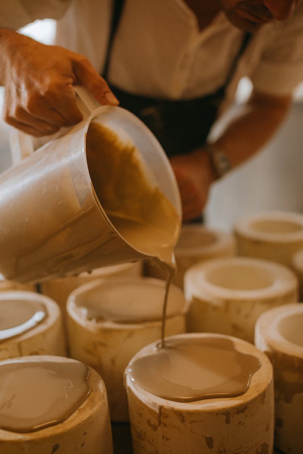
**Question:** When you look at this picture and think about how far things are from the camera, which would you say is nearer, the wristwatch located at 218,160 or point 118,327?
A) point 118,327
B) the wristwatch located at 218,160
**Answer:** A)

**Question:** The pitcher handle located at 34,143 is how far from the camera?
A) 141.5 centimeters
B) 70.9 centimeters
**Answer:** B)

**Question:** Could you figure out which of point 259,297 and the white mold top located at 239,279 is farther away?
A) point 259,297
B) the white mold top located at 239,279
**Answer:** B)

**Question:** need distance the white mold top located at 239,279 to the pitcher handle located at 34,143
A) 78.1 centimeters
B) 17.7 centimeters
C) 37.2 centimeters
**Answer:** C)

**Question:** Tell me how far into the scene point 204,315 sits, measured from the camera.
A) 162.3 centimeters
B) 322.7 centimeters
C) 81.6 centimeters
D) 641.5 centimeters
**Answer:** C)

